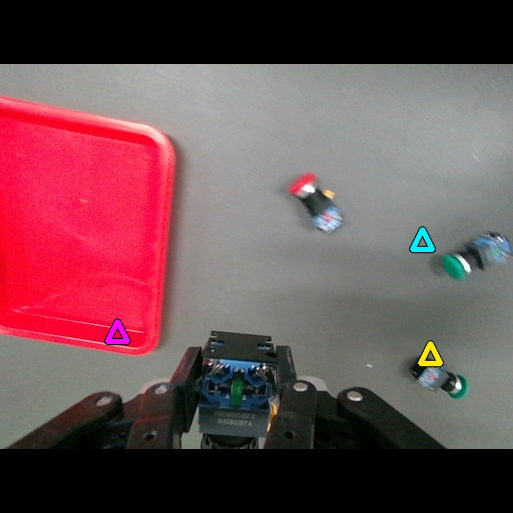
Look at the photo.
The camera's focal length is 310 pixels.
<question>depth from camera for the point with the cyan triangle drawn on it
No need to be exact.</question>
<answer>44 centimetres</answer>
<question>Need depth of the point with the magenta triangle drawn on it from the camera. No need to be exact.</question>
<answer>49 centimetres</answer>
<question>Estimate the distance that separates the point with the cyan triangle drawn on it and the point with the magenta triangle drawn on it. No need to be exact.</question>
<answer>48 centimetres</answer>
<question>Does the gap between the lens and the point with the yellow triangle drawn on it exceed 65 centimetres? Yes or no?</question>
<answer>no</answer>
